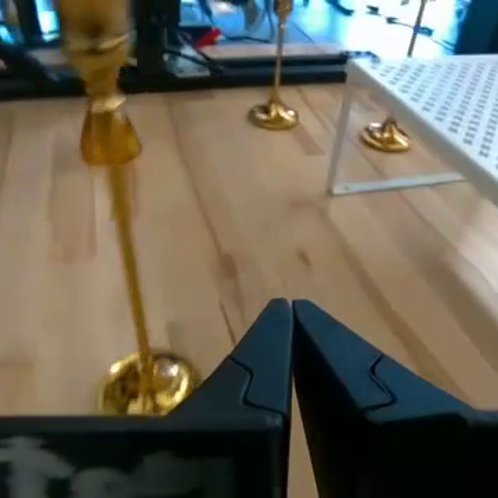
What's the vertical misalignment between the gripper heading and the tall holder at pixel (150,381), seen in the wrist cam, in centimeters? down: 11.5
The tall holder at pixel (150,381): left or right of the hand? left
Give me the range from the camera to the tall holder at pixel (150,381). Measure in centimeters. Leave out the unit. 27.3
